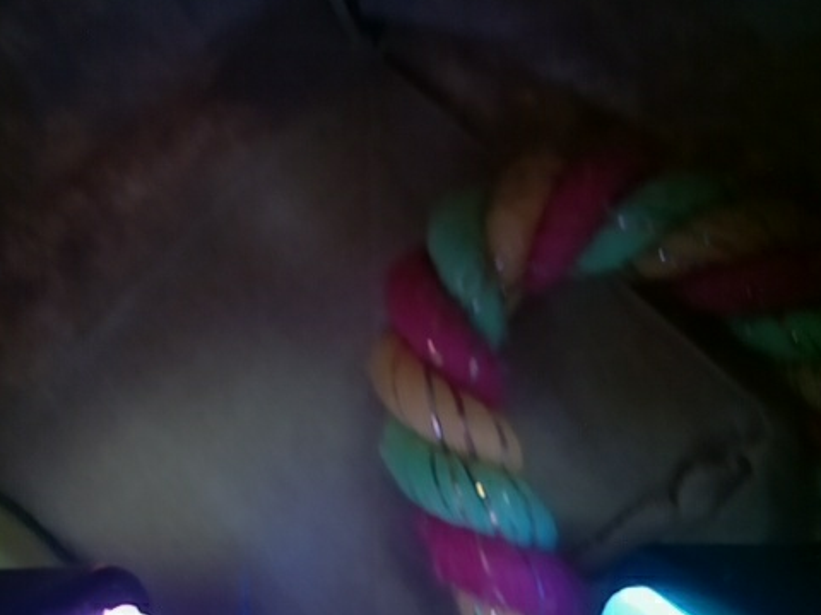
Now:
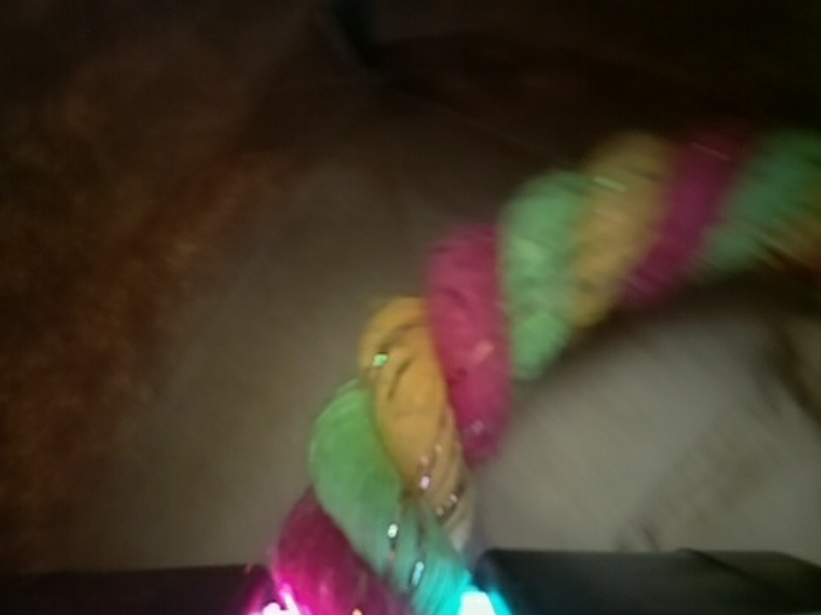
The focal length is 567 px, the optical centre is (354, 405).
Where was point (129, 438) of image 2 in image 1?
[43, 374]
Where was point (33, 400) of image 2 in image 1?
out of view
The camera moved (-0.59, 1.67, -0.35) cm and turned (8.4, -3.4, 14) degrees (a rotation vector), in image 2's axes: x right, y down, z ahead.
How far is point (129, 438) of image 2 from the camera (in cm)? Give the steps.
Match in image 1: (43, 374)
Lens distortion: small
With the camera's turn undone = (43, 374) rotated by (-8.4, 3.4, -14) degrees = (93, 527)
Disparity in y = 527 - 438 = 89 px
Pixels from centre = 527 - 405 = 122 px
Depth = (focal length × move down - pixels from centre × move ahead) / disparity = (567 × 1.67 - 122 × (-0.35)) / 89 = (946.89 - (-42.7)) / 89 = 989.59 / 89 = 11.1 cm
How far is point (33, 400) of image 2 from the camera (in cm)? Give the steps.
Match in image 1: out of view, so can't triangulate
Estimated depth ≈ 10.3 cm
